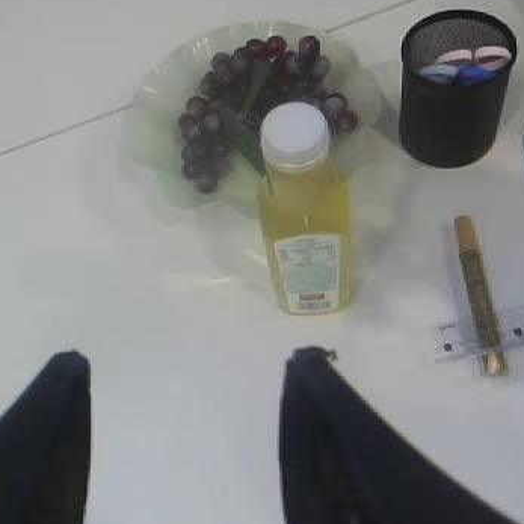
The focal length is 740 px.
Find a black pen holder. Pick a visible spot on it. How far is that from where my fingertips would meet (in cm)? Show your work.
Where the fingertips would meet: pixel (184, 402), depth ≈ 12.0 cm
Black pen holder: pixel (456, 95), depth ≈ 55.5 cm
Ahead = object depth - fingertip depth = 55.5 - 12.0 = 43.5 cm
Right of the fingertips ≈ 21.1 cm
Down from the fingertips ≈ -11.4 cm
Straight-line distance = √(ahead² + right² + down²) = √(43.5² + 21.1² + (-11.4)²) = 49.7 cm
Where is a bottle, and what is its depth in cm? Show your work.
Location: (304, 216)
Edge pixels: (259, 211), (352, 205)
Apparent size = √((352 - 259)² + (211 - 205)²) = 93 px
Real size ≈ 6.0 cm
Depth = focal length · real size / apparent size = 740 · 6.0 / 93 = 47.7 cm
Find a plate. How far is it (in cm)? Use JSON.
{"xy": [156, 133], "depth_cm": 67.6}
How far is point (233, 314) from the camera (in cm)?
60.0
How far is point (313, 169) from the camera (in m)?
0.439
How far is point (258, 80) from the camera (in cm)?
64.7
